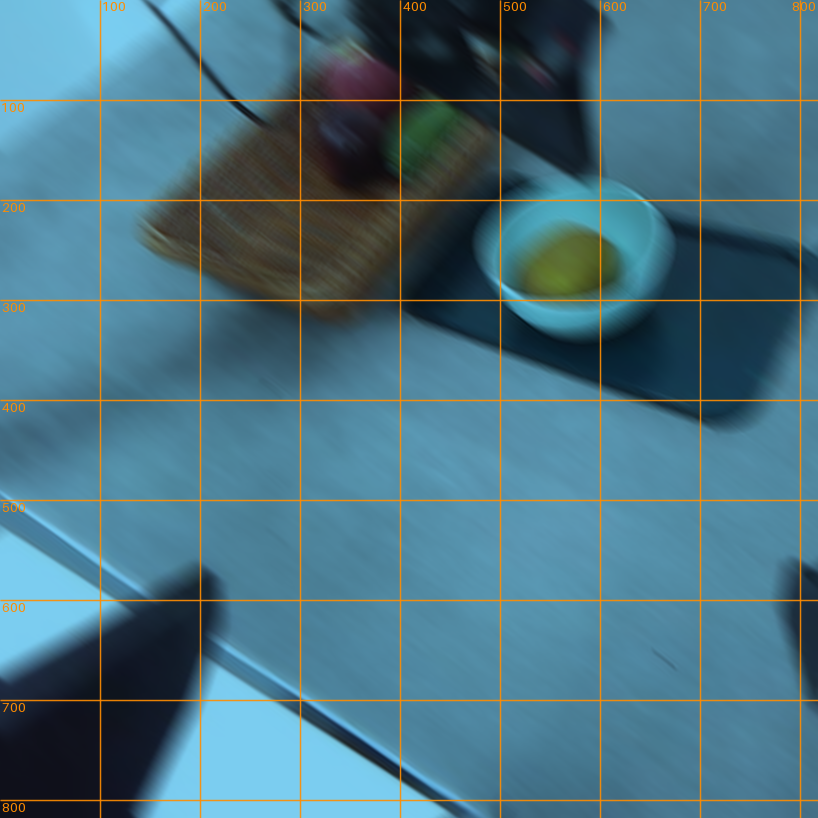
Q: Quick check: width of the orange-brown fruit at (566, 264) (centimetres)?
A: approx. 6.7 centimetres
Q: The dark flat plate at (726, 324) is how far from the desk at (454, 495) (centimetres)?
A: approx. 21.5 centimetres
